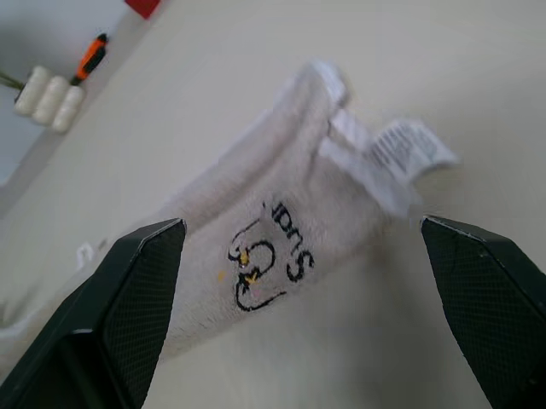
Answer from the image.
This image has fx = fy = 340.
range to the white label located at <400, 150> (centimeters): 13.2
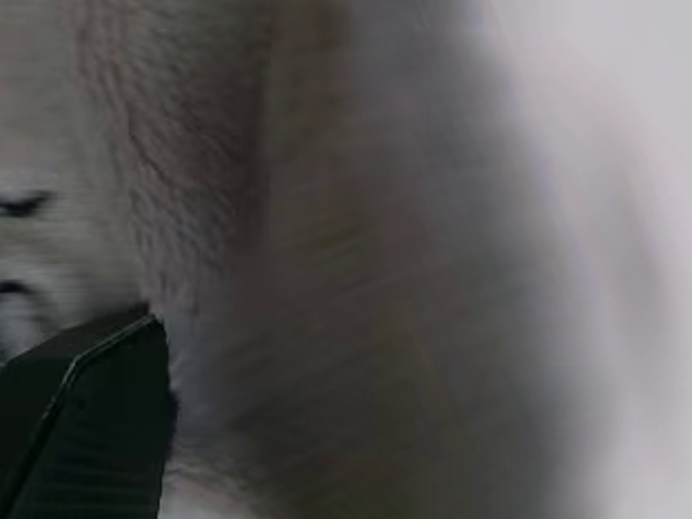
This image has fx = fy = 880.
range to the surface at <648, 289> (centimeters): 14.8
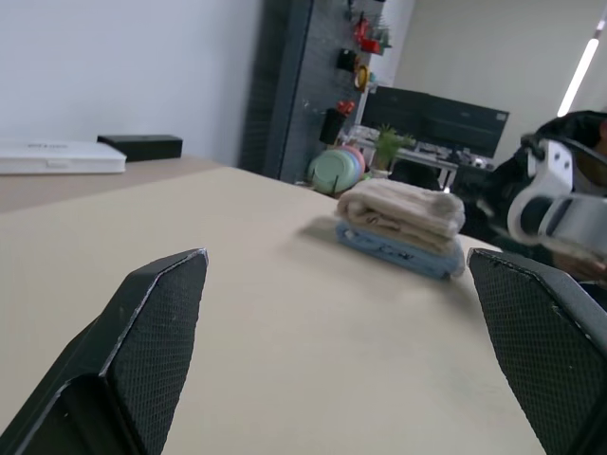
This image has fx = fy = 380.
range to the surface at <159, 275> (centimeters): 7.6
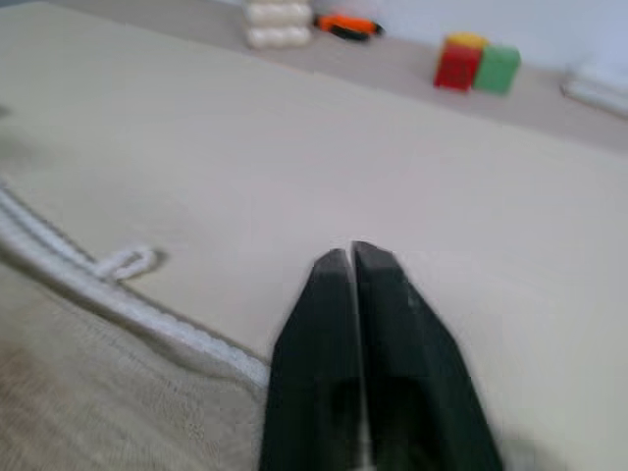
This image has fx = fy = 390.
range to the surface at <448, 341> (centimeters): 6.7
